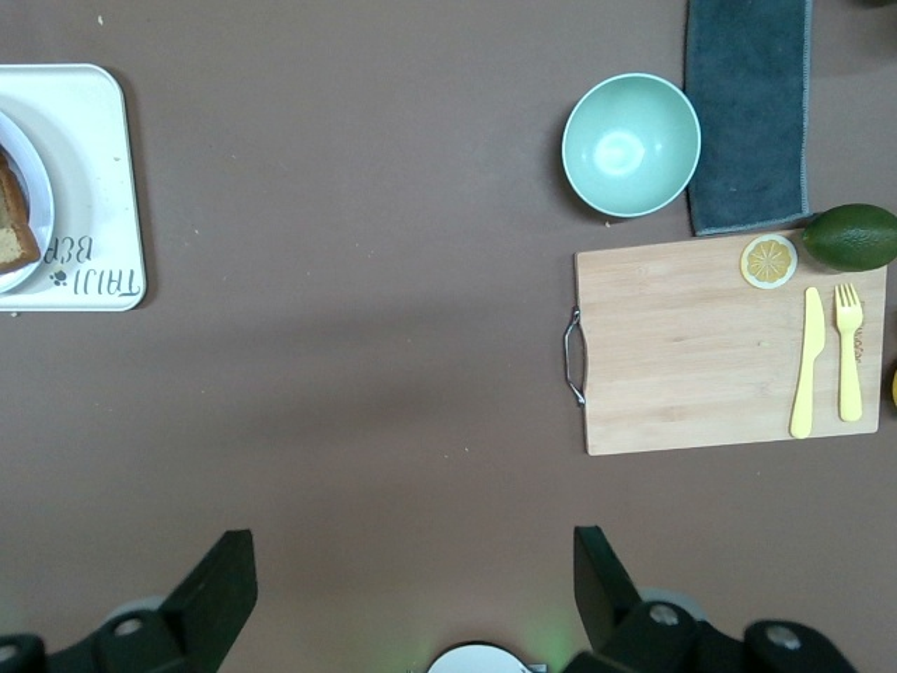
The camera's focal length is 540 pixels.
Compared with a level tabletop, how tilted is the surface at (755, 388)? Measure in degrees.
0

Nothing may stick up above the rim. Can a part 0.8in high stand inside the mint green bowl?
Yes

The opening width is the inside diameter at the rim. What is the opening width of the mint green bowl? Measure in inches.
4.9

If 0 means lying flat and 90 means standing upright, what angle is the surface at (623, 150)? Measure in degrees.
4

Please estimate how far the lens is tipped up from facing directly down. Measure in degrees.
12

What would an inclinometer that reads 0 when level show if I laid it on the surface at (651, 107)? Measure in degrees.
38

